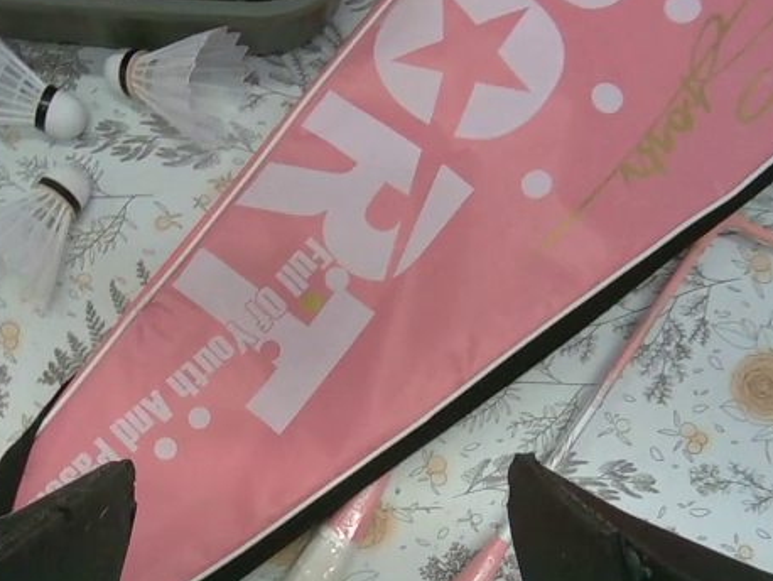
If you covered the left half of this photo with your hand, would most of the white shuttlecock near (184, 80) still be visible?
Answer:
no
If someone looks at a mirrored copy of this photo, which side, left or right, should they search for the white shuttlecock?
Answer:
right
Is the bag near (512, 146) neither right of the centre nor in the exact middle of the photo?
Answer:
no
